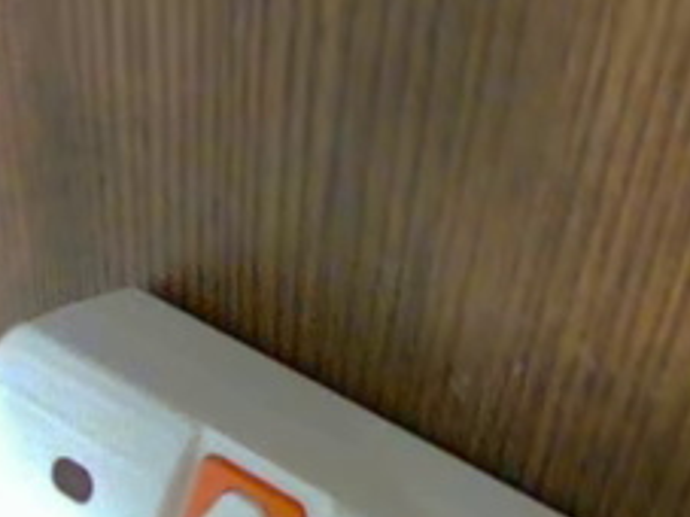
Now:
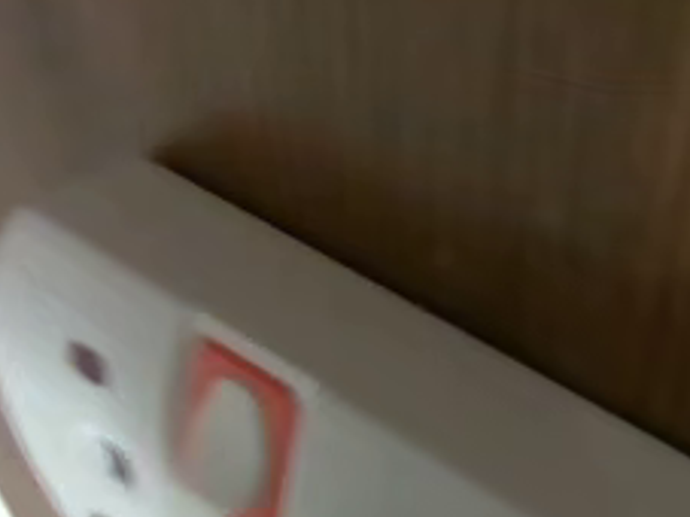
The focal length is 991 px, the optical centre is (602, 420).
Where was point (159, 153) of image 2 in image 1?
[156, 285]
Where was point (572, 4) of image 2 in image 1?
[625, 169]
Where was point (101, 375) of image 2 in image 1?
[89, 493]
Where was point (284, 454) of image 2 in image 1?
out of view
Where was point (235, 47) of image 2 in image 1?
[272, 190]
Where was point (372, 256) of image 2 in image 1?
[376, 388]
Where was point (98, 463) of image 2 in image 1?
out of view
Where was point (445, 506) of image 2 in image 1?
out of view
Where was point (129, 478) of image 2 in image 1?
out of view
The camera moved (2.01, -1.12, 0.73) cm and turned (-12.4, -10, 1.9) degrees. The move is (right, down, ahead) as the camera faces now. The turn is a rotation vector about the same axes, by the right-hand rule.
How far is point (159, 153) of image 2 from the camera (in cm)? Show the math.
Match in image 1: (156, 285)
Lens distortion: small
Without the rotation = (156, 285) rotated by (12.4, 10, -1.9) degrees = (327, 84)
Parallax in x = 327 - 159 = 168 px
Pixels from centre = 327 - 602 = -275 px
Depth = (focal length * move right - pixels from centre * move ahead) / parallax = (991 * 2.01 - (-275) * 0.73) / 168 = (1991.91 - (-200.75)) / 168 = 2192.66 / 168 = 13.1 cm
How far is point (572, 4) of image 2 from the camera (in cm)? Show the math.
Match in image 1: (625, 169)
Lens distortion: small
Without the rotation = (625, 169) rotated by (12.4, 10, -1.9) degrees = (798, -89)
Parallax in x = 798 - 572 = 226 px
Pixels from centre = 798 - 602 = 196 px
Depth = (focal length * move right - pixels from centre * move ahead) / parallax = (991 * 2.01 - 196 * 0.73) / 226 = (1991.91 - 143.08) / 226 = 1848.83 / 226 = 8.2 cm
